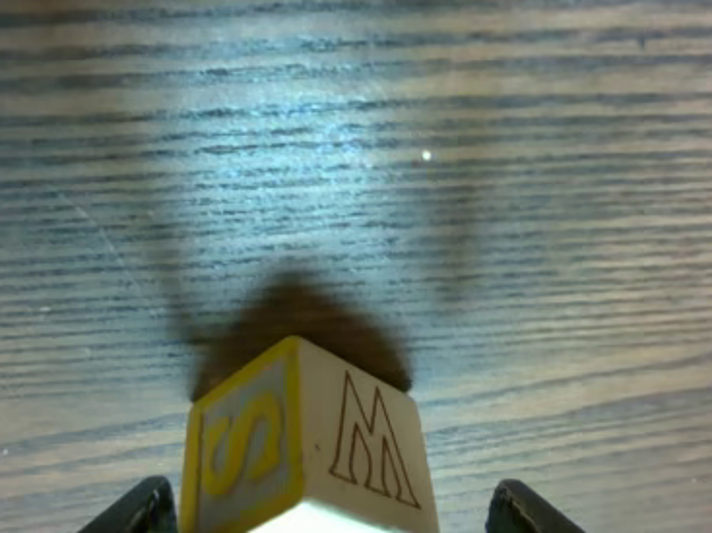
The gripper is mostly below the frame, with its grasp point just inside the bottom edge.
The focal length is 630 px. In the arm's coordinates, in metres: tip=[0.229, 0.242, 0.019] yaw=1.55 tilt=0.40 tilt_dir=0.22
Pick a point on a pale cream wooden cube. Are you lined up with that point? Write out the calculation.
Pale cream wooden cube: pixel (305, 508)
Spot straight below the gripper: (326, 513)
Offset right in the picture: about -0.002 m
Offset up in the picture: about 0.010 m
Picture right, in the arm's axes = (cos(yaw), sin(yaw)) = (cos(1.55), sin(1.55)) = (0.021, 1.000)
Picture up, in the arm's axes = (-sin(yaw), cos(yaw)) = (-1.000, 0.021)
Move = offset right * picture right + offset up * picture up = -0.002 * (0.021, 1.000) + 0.010 * (-1.000, 0.021) = (-0.010, -0.002) m
Goal = tip + move = (0.229, 0.242) + (-0.010, -0.002) = (0.219, 0.240) m
Length of the move = sqrt((-0.010)^2 + (-0.002)^2) = 0.010 m
Lined up (within 0.02 m)? 0.010 < 0.02, so yes
